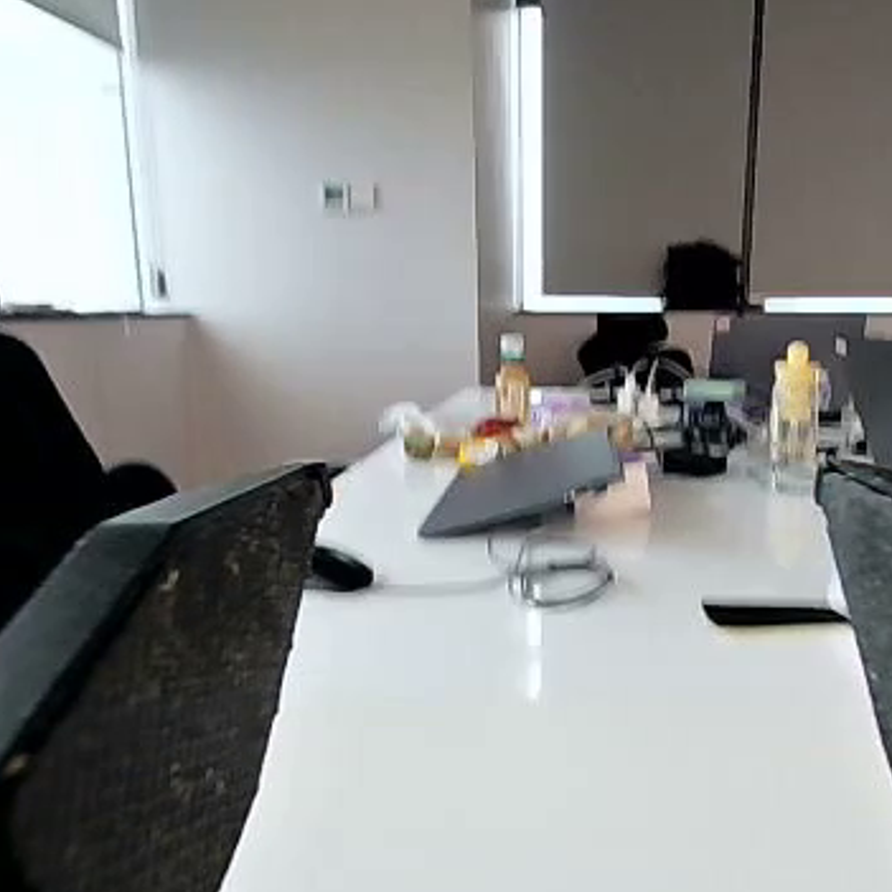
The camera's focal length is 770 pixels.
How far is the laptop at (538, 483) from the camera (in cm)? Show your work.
Actual span ≈ 23.2 cm
Edges: (428, 516), (618, 460)
Span in pixels = √((618 - 428)² + (516 - 460)²) = 198 px
Distance from the camera = focal length · actual span / span in pixels = 770 · 23.2 / 198 = 90.2 cm
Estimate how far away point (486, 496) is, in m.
0.92
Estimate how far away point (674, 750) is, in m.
0.45
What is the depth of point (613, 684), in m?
0.53
